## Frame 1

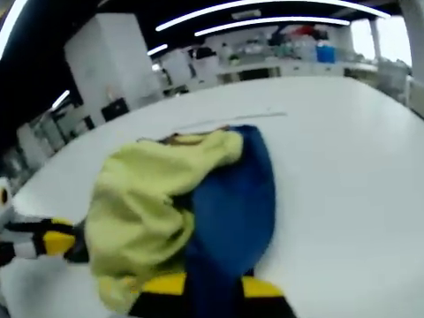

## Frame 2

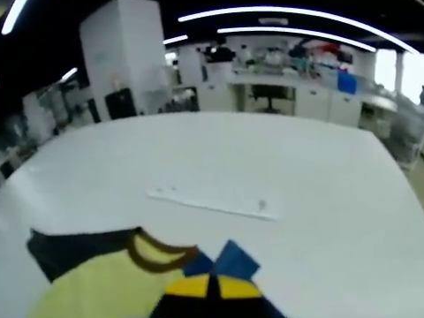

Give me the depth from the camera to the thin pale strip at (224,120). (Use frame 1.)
Approximately 16.5 inches.
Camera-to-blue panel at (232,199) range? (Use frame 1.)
It's about 6.6 inches away.
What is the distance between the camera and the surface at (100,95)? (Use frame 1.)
Close to 100.3 inches.
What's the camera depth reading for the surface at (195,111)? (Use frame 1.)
The camera is 22.2 inches from the surface at (195,111).
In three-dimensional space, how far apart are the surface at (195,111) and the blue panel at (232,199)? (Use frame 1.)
Roughly 17.4 inches.
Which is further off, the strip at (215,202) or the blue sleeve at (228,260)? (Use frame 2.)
The strip is farther.
